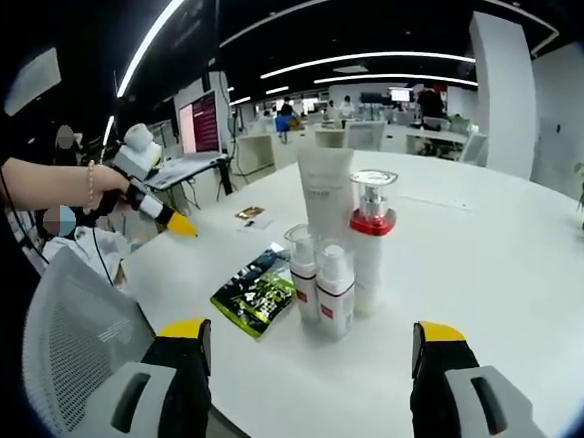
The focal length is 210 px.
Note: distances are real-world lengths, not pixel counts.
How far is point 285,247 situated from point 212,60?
1.771ft

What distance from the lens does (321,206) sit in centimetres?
21.0

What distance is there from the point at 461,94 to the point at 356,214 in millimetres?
6028

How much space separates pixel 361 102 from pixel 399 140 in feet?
10.84

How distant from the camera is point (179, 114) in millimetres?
778

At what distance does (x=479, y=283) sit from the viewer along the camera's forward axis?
0.21 m

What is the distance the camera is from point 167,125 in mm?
3882

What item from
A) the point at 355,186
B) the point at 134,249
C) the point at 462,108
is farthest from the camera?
the point at 462,108

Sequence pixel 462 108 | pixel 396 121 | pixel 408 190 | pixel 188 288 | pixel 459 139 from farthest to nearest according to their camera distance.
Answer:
pixel 462 108, pixel 396 121, pixel 459 139, pixel 408 190, pixel 188 288

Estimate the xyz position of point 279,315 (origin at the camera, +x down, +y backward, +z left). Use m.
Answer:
(0.124, -0.250, 0.017)

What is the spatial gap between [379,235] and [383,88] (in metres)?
5.59

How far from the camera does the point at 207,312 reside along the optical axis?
0.27 metres

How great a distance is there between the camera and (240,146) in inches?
138.92

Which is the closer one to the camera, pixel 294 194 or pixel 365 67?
pixel 294 194

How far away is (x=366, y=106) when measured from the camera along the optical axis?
4.37m

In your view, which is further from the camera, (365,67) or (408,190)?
(365,67)

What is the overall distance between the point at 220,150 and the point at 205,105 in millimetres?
192

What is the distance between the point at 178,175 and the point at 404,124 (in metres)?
3.54

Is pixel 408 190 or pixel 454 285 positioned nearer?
pixel 454 285

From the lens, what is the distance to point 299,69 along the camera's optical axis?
4.46 metres

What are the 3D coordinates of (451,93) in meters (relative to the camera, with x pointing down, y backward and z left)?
(-3.199, -3.399, -3.894)

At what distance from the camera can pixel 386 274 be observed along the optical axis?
0.28 meters

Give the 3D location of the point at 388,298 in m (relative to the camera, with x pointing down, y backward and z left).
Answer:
(0.105, -0.243, -0.127)
